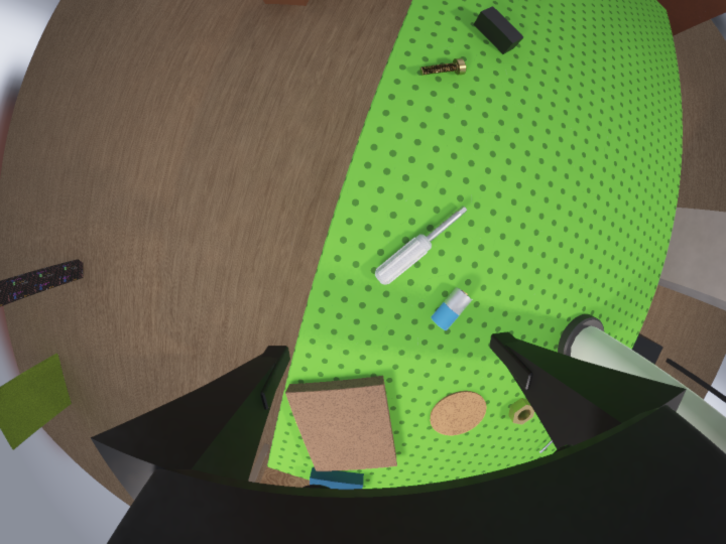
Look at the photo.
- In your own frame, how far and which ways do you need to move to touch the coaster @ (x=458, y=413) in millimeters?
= 135 to the right, 238 down, 225 forward
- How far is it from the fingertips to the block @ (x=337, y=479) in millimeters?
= 443
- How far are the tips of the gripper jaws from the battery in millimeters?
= 234
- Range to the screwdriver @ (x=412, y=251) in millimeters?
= 315
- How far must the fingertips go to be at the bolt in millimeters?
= 339
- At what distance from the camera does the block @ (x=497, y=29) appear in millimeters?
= 240
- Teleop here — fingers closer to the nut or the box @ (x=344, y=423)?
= box
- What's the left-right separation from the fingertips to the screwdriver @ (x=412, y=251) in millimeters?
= 45 to the right
